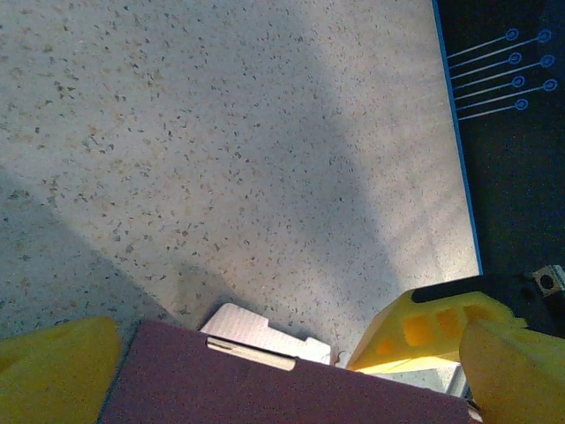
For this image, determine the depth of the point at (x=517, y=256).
0.618 meters

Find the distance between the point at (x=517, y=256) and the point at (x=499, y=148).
0.199 meters

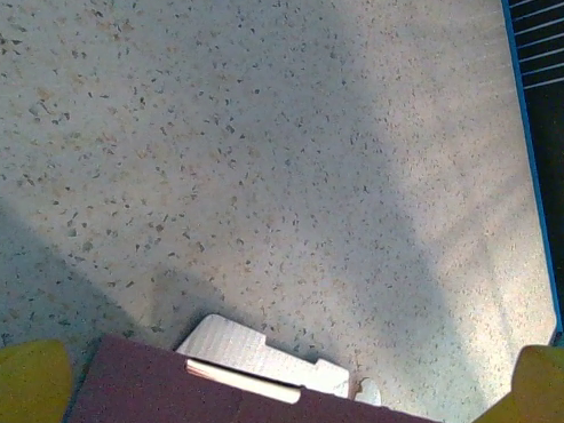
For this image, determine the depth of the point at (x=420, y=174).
0.342 meters

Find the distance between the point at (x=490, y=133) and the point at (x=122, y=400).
0.455 meters

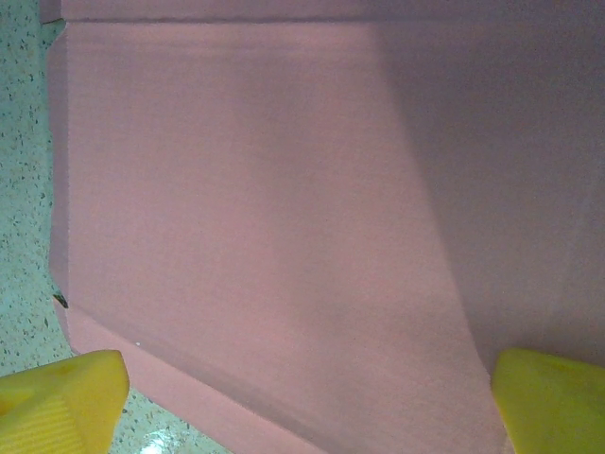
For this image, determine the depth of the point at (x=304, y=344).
0.124 meters

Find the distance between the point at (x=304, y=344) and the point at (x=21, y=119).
0.191 meters

